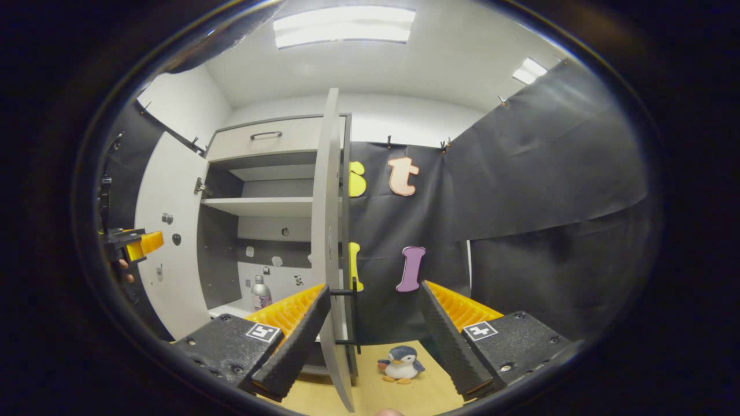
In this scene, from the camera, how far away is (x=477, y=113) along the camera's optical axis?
1.81 meters

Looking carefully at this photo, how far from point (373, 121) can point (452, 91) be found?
1.23 meters

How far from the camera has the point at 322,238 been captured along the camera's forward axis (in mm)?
185

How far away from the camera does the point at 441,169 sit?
117.3 cm

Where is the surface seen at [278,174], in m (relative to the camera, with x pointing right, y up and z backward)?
(-0.364, 0.165, -0.646)

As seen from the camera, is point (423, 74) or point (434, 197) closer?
point (434, 197)

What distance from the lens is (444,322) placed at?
3.28 inches

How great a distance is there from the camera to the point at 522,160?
0.55 m

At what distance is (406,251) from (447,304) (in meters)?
0.88

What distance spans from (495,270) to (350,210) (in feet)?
2.65

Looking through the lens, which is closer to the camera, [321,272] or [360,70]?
[321,272]

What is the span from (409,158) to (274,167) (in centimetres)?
87.0

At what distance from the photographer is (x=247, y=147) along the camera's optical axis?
0.48m

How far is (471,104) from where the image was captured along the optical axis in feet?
5.85

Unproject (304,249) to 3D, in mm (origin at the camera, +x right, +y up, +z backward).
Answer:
(-267, -169, -685)

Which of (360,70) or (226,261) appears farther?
(360,70)

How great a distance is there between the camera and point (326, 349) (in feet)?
0.50
